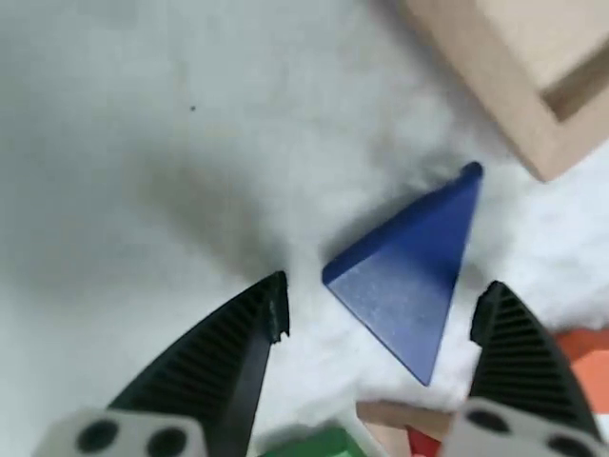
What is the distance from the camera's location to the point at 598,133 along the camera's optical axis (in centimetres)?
10.9

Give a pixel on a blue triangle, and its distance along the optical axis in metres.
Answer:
(408, 277), 0.129 metres

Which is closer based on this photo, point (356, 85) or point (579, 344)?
point (356, 85)

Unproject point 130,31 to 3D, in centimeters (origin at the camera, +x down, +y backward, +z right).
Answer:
(-4.7, -10.8, -4.2)

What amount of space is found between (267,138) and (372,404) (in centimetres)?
10.1

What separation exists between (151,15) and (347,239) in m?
0.079

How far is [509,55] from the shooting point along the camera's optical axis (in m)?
0.103

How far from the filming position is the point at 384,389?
0.152 m

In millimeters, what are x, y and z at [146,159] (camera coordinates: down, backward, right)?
(-17, -119, -42)

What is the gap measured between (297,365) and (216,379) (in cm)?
6.2

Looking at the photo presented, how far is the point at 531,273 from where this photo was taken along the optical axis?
5.26 inches

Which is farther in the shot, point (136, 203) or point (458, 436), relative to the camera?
point (136, 203)

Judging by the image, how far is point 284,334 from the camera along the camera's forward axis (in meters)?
0.142

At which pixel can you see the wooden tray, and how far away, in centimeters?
(494,68), 10.4 centimeters

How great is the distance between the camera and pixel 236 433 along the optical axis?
89mm

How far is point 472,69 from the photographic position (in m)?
0.104

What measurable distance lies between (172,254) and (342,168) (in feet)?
0.188

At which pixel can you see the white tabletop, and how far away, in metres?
(143, 143), 0.118 metres

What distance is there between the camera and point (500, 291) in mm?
117
